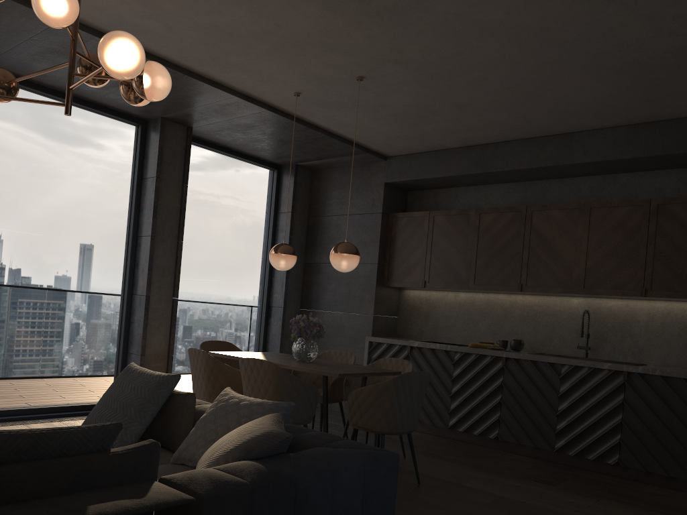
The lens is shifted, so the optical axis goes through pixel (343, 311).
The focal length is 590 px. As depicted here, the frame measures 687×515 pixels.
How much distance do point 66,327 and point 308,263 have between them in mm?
3050

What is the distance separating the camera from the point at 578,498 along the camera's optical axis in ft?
14.0

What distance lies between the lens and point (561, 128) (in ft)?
17.9

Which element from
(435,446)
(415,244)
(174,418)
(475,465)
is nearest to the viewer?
(174,418)

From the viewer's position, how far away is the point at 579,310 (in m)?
5.86

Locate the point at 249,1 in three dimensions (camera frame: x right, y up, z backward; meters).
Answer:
(-0.58, 1.91, -3.64)

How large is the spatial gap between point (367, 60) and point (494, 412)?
135 inches

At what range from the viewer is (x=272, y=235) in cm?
753

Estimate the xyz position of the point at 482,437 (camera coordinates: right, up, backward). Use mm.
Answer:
(1374, -1242, -5847)

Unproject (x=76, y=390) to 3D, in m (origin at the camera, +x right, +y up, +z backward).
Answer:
(-2.59, -0.77, -5.76)

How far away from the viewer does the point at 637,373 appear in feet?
16.2

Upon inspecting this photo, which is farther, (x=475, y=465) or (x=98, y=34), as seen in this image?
(x=475, y=465)

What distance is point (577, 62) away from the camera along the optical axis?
4093 mm

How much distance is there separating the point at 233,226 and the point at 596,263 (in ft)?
13.3

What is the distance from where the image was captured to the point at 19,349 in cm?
534

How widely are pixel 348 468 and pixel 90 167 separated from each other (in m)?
4.60

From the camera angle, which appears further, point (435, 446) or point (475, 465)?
point (435, 446)

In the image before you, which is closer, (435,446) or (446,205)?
(435,446)

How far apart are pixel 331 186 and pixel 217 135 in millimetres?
1608

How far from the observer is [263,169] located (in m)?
7.41

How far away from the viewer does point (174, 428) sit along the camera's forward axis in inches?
126

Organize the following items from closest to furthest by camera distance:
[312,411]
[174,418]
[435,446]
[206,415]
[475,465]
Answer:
[206,415] → [174,418] → [312,411] → [475,465] → [435,446]

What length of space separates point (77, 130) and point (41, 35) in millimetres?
1397
